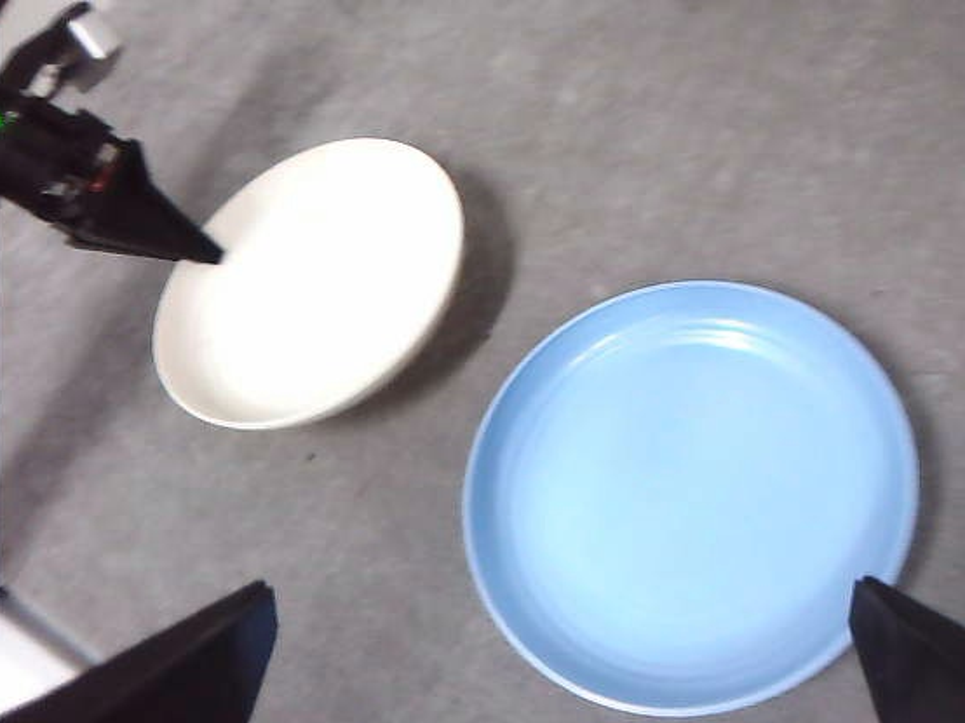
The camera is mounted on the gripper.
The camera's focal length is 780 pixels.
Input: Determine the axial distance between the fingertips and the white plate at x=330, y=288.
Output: roughly 377 millimetres
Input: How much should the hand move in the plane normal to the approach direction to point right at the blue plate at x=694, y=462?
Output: 61 millimetres right / 82 millimetres down
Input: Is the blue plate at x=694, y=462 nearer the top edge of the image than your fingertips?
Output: yes
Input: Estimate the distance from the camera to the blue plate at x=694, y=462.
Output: roughly 368 millimetres
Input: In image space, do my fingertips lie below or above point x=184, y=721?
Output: above
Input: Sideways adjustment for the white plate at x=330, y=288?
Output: 144 millimetres left
